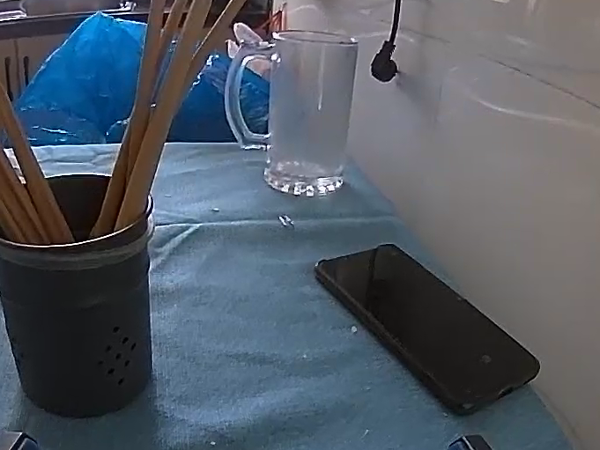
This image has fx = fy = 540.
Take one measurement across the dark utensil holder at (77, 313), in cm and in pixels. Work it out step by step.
True size ≈ 12.3 cm
Opposite edges: (55, 177), (115, 409)
Apparent size = √((115 − 55)² + (409 − 177)²) = 240 px
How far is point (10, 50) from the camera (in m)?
1.306
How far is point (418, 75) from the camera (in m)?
0.634
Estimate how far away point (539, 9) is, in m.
0.391
